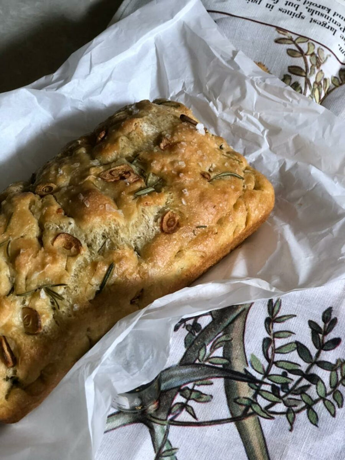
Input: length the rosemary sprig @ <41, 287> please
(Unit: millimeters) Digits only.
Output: 30
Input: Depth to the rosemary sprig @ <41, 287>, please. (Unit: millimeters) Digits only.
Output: 401
